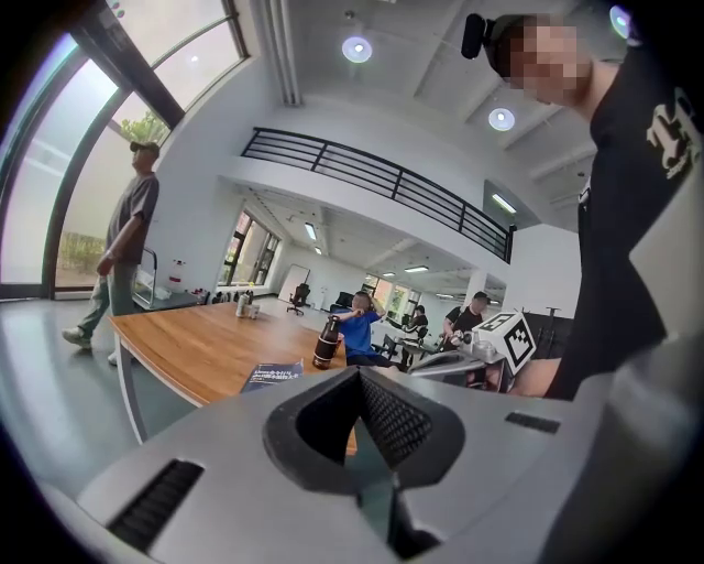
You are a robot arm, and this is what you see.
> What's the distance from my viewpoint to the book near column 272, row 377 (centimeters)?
45.5 centimeters
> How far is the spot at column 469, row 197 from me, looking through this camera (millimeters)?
3062 millimeters
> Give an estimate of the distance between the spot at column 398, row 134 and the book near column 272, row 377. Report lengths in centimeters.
443.1 centimeters
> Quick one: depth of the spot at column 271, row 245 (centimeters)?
621.4 centimeters
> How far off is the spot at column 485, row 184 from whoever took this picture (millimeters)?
3363 millimeters
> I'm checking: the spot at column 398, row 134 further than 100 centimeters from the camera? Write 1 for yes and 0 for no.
1
